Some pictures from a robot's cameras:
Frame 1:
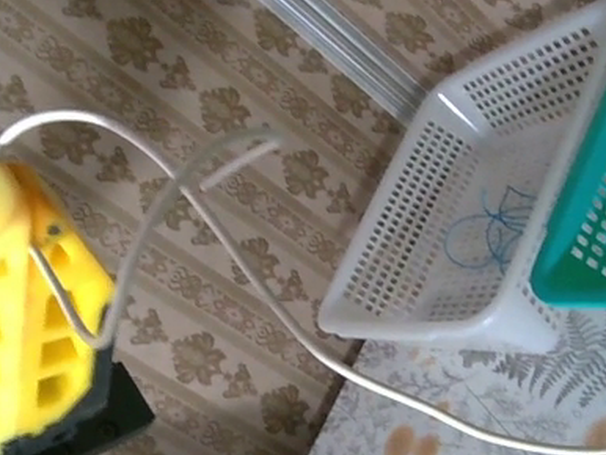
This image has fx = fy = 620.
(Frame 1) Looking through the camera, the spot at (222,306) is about 75.8 cm away.
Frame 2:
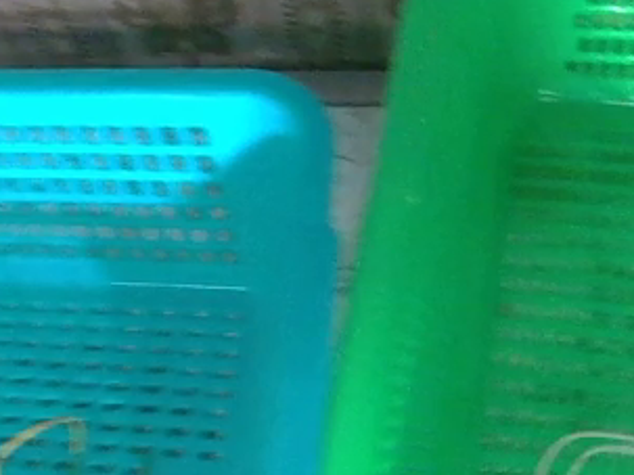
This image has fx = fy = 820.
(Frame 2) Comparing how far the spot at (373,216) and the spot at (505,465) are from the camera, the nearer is the spot at (373,216).
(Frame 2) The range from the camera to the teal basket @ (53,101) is 30.1 cm.
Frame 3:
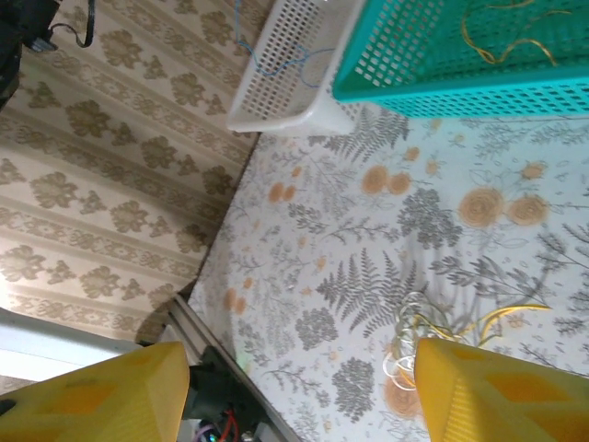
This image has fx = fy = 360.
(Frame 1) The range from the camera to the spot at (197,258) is 75.0 cm.
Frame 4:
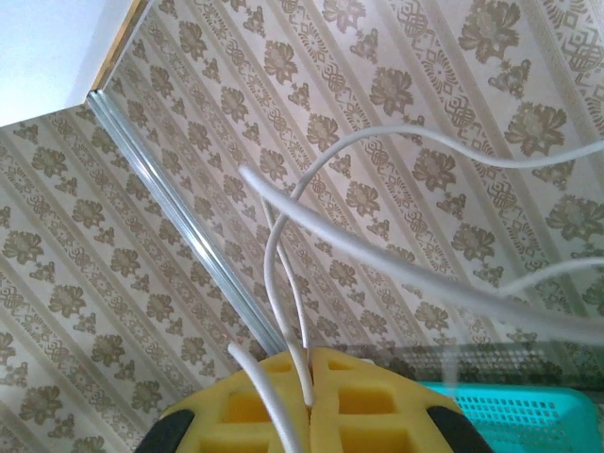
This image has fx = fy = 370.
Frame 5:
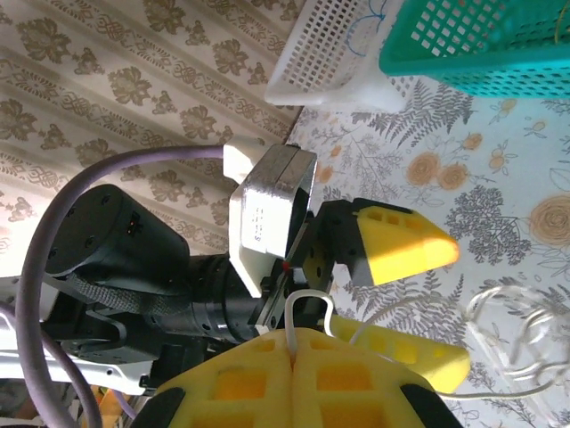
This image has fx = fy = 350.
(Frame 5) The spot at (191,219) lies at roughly 73.6 cm from the camera.
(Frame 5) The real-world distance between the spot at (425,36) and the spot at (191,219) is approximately 55.4 cm.
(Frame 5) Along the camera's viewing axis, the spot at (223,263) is 21.9 cm out.
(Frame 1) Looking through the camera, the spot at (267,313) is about 78.6 cm away.
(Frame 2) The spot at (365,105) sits 42.9 cm from the camera.
